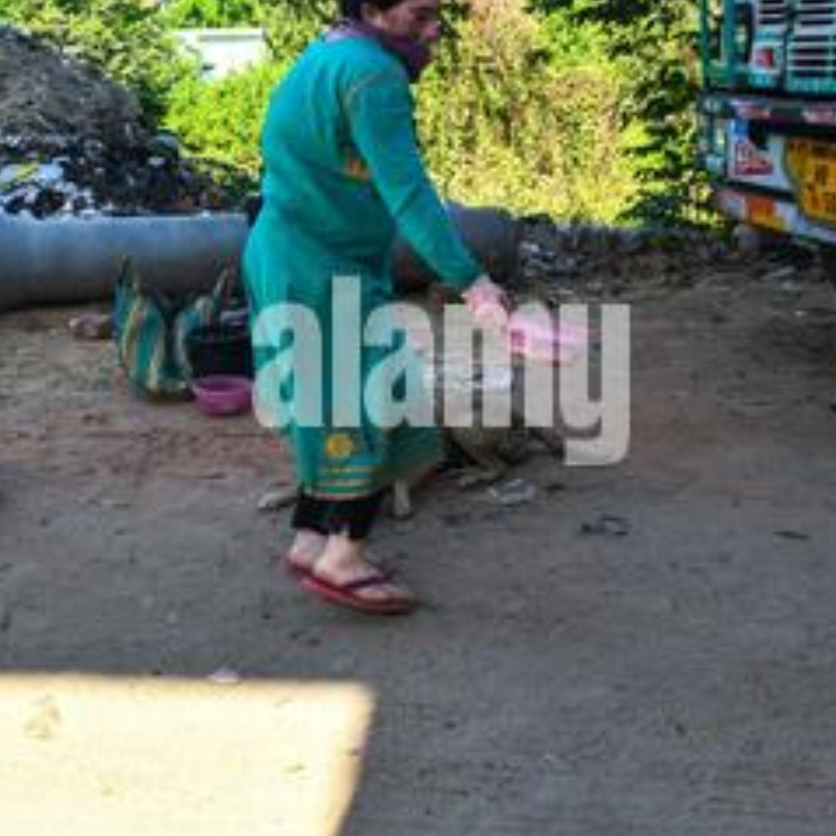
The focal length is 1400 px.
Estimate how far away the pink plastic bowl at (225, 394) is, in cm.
562.9
